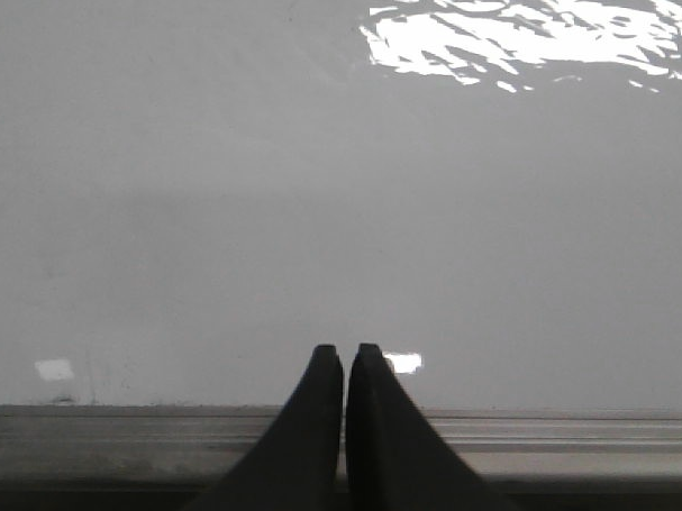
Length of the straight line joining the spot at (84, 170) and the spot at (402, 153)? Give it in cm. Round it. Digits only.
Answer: 9
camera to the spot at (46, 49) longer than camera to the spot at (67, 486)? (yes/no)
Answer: yes
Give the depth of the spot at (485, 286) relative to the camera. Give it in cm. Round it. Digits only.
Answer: 16
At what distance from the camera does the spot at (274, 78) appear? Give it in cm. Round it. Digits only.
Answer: 17
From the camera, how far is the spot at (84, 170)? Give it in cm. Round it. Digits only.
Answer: 16
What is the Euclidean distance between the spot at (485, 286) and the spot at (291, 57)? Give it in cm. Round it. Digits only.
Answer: 9
